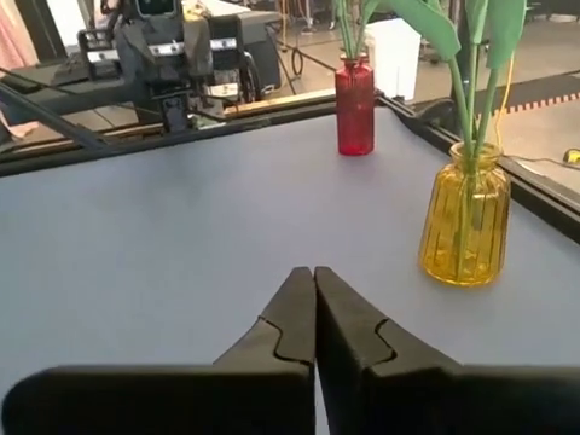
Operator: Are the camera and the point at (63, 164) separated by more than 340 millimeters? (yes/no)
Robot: Yes
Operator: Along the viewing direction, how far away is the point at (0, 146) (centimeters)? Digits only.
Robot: 69.1
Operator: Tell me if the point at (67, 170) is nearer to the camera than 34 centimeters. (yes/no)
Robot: No
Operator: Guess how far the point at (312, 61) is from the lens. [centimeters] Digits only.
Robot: 430.4
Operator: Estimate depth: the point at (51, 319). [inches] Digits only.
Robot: 13.5
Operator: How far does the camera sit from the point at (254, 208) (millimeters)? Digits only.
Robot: 473
